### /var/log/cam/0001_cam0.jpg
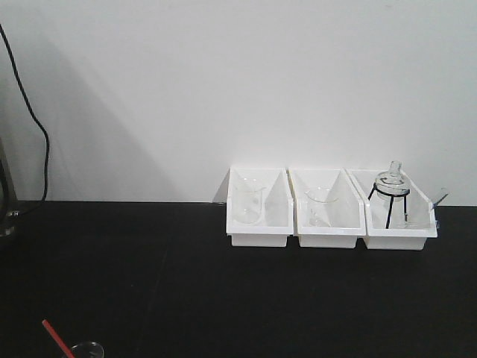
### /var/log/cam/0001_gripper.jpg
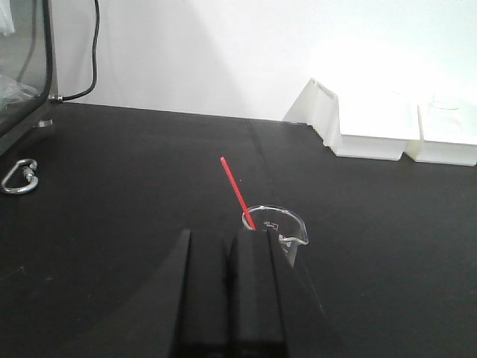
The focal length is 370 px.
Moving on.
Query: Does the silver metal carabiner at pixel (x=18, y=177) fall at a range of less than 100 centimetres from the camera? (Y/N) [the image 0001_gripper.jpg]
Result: Y.
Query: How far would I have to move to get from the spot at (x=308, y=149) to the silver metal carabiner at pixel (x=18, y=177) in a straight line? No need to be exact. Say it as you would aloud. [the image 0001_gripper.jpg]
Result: Fifty centimetres.
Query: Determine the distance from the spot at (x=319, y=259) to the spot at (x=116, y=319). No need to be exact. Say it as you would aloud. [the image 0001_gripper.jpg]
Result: Thirty-seven centimetres.
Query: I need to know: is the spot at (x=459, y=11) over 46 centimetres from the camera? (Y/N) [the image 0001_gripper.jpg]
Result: Y.
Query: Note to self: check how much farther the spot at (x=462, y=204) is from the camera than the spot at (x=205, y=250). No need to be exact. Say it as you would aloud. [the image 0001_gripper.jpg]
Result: Forty-eight centimetres.
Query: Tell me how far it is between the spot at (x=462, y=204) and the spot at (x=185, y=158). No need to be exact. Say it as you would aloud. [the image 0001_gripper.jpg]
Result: Forty-five centimetres.
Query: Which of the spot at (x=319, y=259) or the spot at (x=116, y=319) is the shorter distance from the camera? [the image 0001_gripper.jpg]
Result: The spot at (x=116, y=319).
